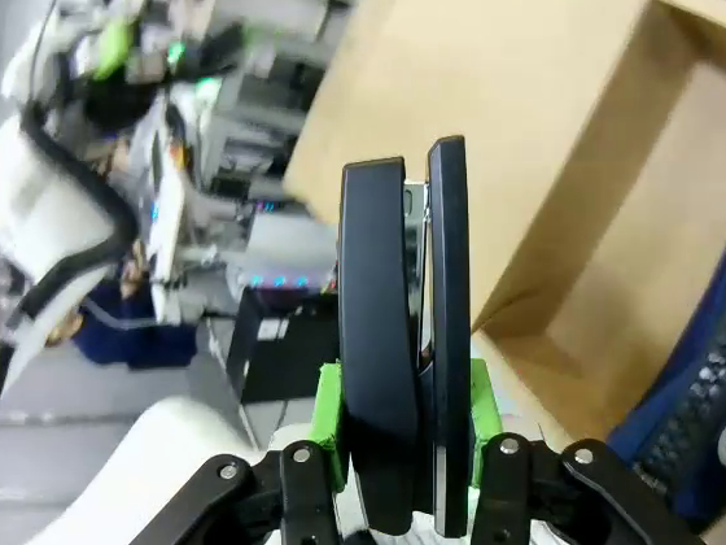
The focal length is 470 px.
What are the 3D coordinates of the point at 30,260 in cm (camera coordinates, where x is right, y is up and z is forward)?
(-31.7, 1.2, 37.4)

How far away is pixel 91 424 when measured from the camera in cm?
276.8

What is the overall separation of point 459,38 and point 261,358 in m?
1.704

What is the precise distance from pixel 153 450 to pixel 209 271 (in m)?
1.779

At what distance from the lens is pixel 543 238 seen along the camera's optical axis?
0.263 metres

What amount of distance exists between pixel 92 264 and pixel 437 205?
0.363 meters

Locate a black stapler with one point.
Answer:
[402, 330]

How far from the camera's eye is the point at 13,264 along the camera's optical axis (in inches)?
14.59

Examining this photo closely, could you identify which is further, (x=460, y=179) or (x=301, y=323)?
(x=301, y=323)

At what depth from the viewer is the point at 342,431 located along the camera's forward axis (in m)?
0.124

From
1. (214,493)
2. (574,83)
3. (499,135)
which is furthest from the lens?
(499,135)

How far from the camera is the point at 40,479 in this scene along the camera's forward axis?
2.309m

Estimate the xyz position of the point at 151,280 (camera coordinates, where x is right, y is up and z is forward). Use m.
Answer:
(-0.984, -0.039, 2.050)

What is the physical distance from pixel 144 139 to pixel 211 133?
3.202 ft

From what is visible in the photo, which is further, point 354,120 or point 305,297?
point 305,297

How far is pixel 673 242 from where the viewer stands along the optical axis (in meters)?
0.251

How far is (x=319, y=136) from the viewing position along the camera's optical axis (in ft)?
1.183

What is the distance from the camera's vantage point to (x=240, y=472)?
9.7 cm
